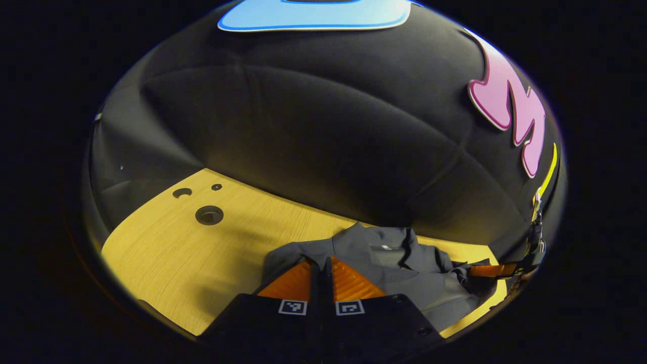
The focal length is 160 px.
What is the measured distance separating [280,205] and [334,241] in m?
0.145

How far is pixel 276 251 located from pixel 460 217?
39.6cm

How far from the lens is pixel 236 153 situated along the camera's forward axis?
10.40 inches

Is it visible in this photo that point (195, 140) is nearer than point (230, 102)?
No

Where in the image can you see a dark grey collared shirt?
(404, 268)

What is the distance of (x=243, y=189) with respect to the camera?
33.9cm

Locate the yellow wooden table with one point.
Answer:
(167, 252)

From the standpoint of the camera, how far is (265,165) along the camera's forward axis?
0.270 metres

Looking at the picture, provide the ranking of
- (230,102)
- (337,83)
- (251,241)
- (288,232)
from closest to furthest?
(337,83) < (230,102) < (251,241) < (288,232)

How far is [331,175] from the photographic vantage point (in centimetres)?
25.7

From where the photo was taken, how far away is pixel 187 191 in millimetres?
269

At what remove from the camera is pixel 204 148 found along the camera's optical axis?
27.0cm

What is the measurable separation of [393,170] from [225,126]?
0.284m

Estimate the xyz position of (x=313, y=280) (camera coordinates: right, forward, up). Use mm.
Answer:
(-7, 97, -77)

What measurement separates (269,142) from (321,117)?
95 millimetres

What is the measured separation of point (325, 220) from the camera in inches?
12.90

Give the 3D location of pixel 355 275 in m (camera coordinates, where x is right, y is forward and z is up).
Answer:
(0.024, 0.104, -0.078)

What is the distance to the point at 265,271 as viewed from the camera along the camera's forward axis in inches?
7.37

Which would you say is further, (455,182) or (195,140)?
(195,140)
